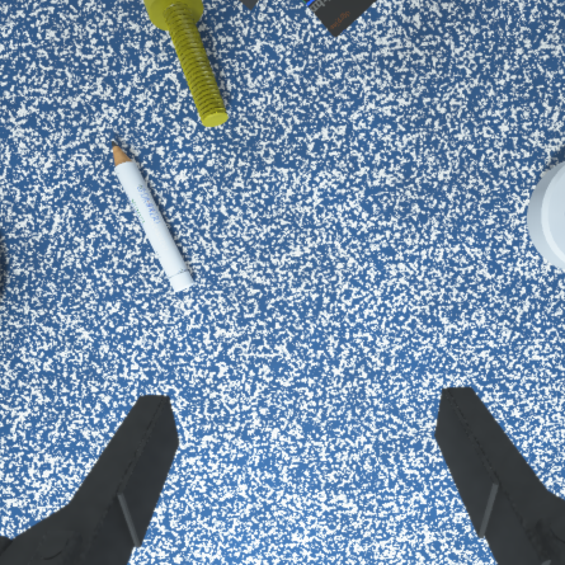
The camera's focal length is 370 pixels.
Operator: How far apart, point to point, are pixel (490,104) and the marker at (151,220)?
Robot: 271 mm.
Operator: How far is pixel (309,499) away from the bolt at (178,12)?
Robot: 378 mm.
Operator: Could you estimate how far the bolt at (178,12) is from the camera?
Robot: 255 mm.
Operator: Tell me the distance between the camera and the marker at (151,220).
Robot: 276 mm.
Operator: I'd like the distance from the camera to pixel (547,307).
Robot: 281 mm.
